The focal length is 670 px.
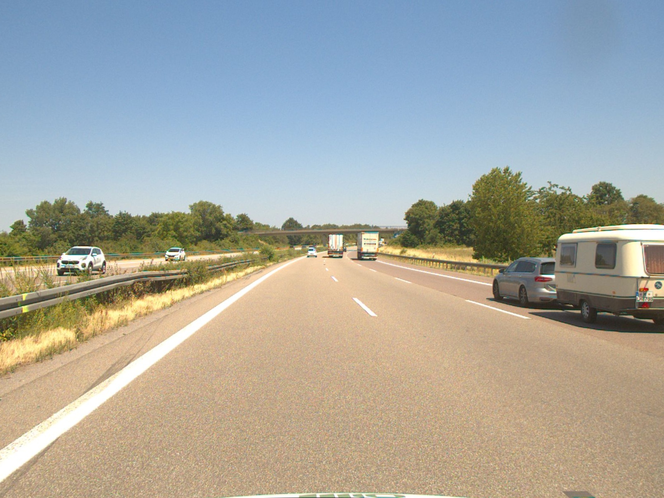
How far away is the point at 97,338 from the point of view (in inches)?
462

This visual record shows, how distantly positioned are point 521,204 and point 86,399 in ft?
180

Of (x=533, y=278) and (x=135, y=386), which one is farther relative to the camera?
(x=533, y=278)

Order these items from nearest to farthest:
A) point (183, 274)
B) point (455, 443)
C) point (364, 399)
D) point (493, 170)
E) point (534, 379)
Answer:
point (455, 443), point (364, 399), point (534, 379), point (183, 274), point (493, 170)

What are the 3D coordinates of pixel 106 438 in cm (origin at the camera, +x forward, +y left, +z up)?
(539, 183, -146)

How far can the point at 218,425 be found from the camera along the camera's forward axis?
5.85 m

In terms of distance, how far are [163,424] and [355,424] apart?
1682mm

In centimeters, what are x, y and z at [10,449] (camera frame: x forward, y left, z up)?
(504, 244, -145)

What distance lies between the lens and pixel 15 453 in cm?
494

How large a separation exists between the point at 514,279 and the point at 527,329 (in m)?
7.58

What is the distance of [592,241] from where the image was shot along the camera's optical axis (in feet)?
50.9

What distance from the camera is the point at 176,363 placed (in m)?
8.99

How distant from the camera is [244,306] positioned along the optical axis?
18030 mm

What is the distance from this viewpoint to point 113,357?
9433 mm

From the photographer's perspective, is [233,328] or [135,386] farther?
[233,328]

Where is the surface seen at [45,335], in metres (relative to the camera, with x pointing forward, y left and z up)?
(10.82, 4.68, -1.34)

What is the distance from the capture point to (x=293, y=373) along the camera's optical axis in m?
8.54

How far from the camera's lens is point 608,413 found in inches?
258

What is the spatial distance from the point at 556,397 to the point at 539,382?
0.79 m

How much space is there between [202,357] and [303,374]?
6.30ft

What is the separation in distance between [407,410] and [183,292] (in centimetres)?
1617

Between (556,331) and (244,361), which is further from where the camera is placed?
(556,331)

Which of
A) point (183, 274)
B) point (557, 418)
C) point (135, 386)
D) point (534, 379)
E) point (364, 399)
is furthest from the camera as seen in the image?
point (183, 274)
